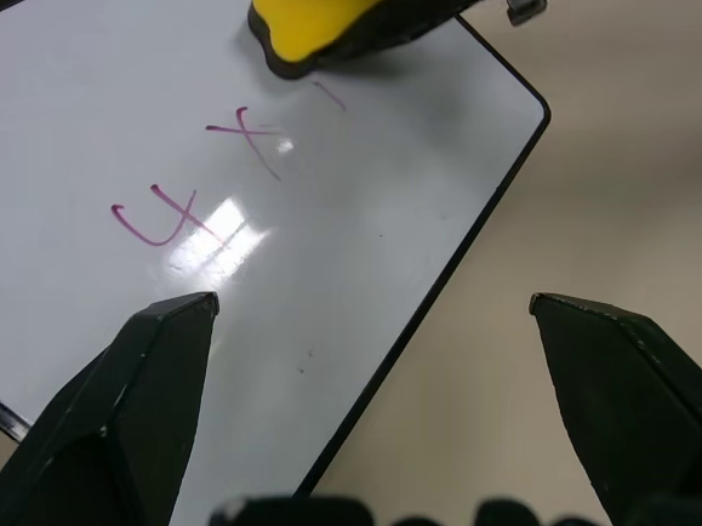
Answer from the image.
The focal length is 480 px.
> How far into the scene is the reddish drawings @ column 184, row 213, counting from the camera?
Around 6.9 inches.
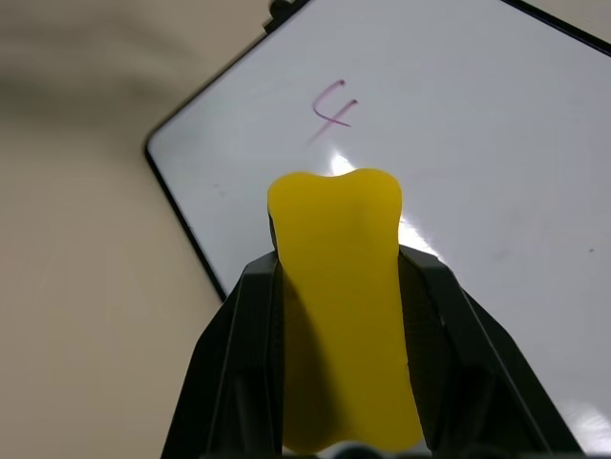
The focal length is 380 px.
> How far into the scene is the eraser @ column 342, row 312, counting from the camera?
Around 3.4 inches.
